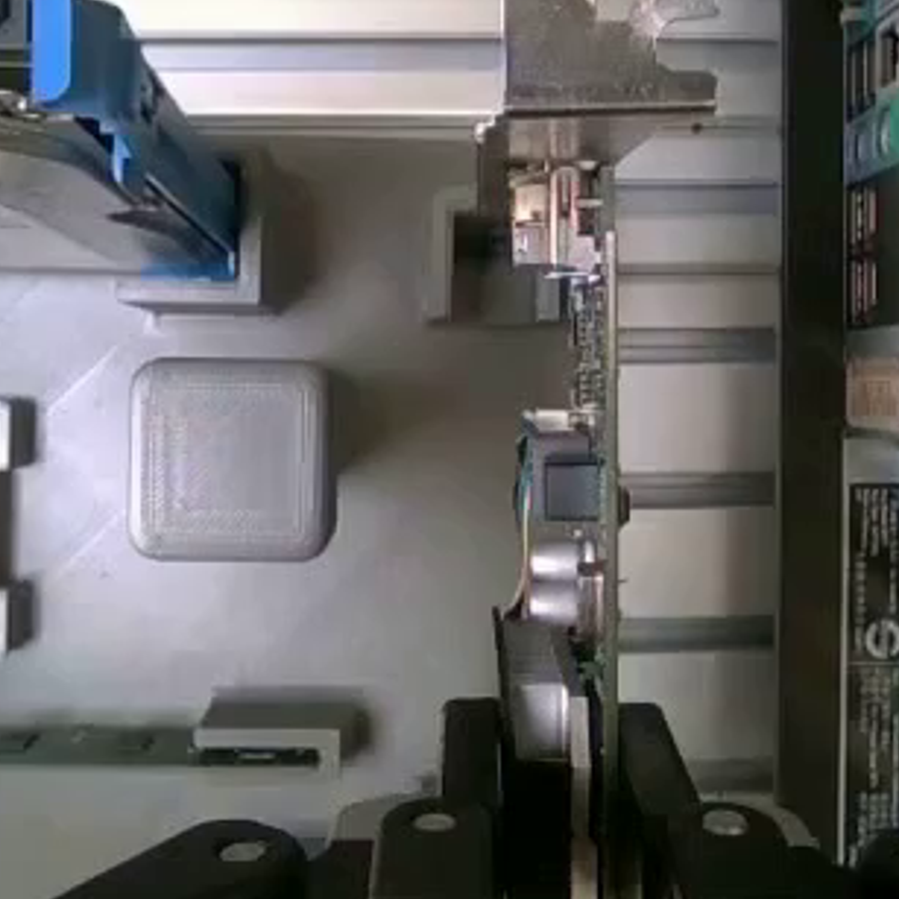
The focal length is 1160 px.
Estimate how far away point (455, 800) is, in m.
0.113
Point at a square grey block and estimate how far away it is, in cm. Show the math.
Pixel: (229, 434)
Opposite edges: (231, 361), (231, 560)
Size in pixels = 560 - 361 = 199 px
Physical size ~ 2.8 cm
Depth = focal length * physical size / size in pixels = 1160 * 2.8 / 199 = 16.3 cm
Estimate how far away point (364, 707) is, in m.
0.300
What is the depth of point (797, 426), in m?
0.298
